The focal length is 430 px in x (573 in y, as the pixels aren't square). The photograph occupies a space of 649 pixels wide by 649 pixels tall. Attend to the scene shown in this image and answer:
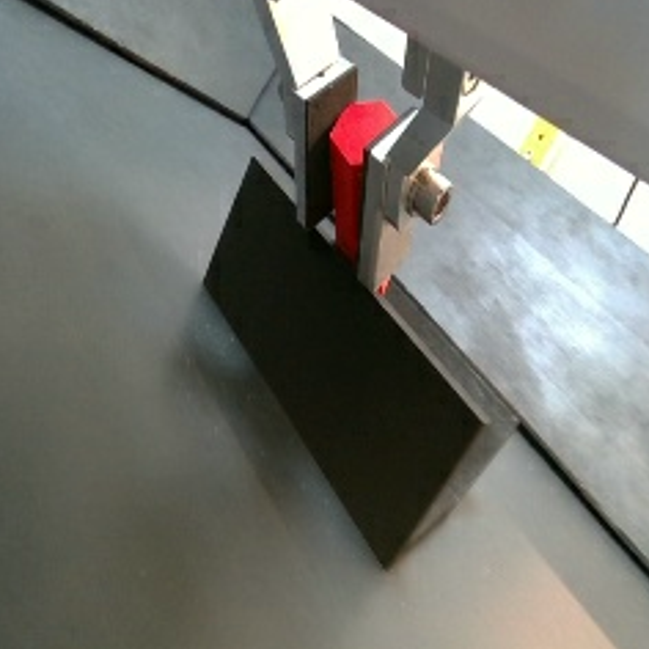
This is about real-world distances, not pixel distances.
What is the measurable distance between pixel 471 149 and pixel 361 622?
0.430 metres

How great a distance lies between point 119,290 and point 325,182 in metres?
0.078

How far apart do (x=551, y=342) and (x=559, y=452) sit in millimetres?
73

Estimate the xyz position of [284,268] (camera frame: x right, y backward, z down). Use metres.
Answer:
(-0.015, -0.165, -0.016)

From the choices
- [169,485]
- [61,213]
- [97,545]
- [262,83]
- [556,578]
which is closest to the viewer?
[97,545]

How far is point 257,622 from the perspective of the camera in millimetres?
98

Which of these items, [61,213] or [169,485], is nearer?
[169,485]

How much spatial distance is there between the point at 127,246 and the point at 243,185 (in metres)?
0.051

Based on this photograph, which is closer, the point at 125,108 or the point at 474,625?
the point at 474,625

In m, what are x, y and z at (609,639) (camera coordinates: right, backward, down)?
(0.128, -0.194, 0.106)

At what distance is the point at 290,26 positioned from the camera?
0.387ft

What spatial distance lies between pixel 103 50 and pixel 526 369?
1.337 feet

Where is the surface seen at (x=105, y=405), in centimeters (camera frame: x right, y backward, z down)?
(-5.8, -11.4, 1.6)

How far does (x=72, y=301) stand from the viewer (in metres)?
0.133

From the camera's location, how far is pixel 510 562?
0.187 m

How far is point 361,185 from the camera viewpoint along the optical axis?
0.132m

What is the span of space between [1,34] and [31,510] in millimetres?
260

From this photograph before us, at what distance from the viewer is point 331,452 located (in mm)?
151

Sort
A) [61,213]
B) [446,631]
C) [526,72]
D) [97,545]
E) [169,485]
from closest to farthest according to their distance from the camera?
[526,72]
[97,545]
[169,485]
[446,631]
[61,213]

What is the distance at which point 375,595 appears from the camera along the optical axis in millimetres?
127

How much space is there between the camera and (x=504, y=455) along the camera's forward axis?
0.278 m

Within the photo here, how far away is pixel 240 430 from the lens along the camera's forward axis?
0.461 ft

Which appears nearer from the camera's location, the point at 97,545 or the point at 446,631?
the point at 97,545
